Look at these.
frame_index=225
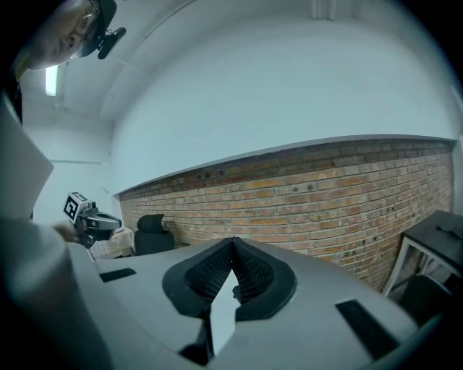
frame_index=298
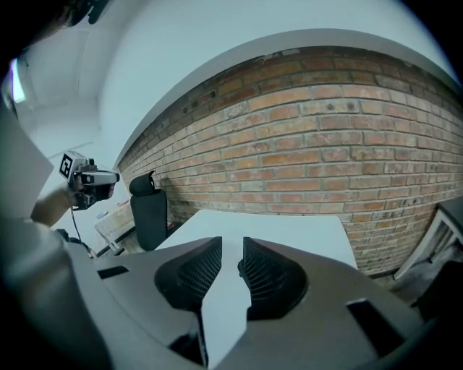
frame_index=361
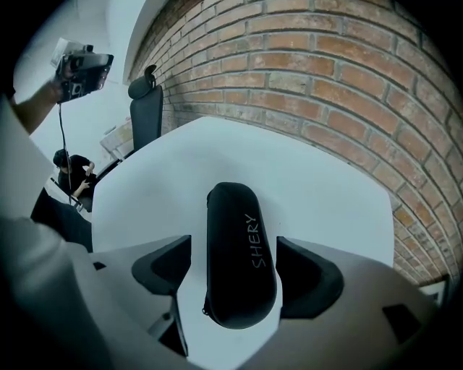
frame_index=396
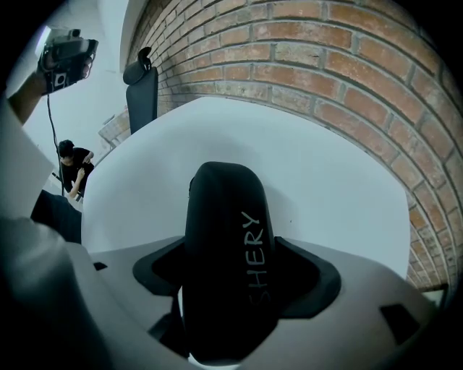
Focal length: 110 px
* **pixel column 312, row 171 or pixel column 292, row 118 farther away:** pixel column 292, row 118
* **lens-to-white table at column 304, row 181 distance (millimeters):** 142
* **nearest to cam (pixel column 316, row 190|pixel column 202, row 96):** pixel column 316, row 190
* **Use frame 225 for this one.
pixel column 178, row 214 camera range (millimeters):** 938
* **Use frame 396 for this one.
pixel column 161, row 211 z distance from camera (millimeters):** 137
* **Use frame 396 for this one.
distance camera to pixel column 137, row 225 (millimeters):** 127
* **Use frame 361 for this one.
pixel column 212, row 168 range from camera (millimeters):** 244
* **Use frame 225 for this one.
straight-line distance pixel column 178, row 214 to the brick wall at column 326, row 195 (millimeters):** 1138
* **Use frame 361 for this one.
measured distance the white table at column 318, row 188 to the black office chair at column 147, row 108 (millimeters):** 869
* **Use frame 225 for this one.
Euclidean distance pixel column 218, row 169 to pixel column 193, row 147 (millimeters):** 219
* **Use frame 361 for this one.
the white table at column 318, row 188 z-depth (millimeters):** 187
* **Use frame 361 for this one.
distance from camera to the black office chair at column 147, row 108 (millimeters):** 475
